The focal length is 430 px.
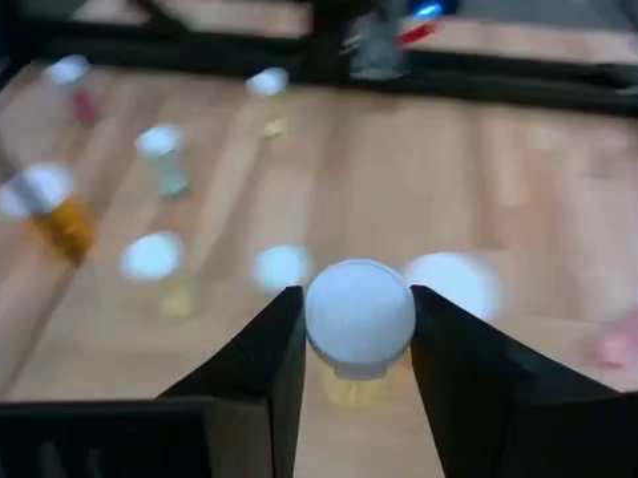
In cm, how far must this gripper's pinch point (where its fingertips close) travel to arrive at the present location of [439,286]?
11.5

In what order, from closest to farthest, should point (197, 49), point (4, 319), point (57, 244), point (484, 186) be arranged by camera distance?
point (4, 319) < point (57, 244) < point (484, 186) < point (197, 49)

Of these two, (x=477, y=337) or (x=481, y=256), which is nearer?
(x=477, y=337)

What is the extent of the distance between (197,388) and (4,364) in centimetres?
32.2

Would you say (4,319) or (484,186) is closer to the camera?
(4,319)

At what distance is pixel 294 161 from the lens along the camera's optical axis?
42.3 cm

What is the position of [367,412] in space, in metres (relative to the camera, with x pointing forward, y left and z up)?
(0.244, -0.027, -0.097)

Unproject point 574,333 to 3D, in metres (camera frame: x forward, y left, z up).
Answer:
(0.271, -0.162, -0.060)

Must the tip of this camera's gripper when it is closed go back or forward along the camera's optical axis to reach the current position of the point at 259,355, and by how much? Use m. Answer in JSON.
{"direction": "back", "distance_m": 0.039}

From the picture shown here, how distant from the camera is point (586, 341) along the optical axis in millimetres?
269

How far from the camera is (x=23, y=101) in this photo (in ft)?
1.547

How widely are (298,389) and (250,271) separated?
0.266 meters

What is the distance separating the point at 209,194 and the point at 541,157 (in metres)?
0.327

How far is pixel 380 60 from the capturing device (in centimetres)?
47.3

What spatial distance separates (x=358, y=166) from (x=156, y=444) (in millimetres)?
398

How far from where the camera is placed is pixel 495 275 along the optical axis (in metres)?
0.349

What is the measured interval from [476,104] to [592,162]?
0.133m

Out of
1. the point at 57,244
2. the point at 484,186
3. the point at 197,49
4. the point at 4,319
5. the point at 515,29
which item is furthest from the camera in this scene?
the point at 515,29

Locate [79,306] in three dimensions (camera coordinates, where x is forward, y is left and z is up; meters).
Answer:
(0.280, 0.154, -0.043)

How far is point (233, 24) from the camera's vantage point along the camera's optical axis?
0.570 metres

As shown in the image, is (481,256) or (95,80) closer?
(481,256)

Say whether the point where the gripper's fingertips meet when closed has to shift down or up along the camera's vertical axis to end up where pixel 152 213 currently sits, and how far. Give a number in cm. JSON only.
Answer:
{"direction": "up", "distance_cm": 4.1}

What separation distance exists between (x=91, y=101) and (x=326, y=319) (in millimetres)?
441

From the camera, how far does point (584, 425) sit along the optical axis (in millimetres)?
47

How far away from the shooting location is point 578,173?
1.368 feet

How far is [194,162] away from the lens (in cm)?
42.1

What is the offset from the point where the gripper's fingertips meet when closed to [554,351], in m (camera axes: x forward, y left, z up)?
(0.155, -0.133, -0.051)
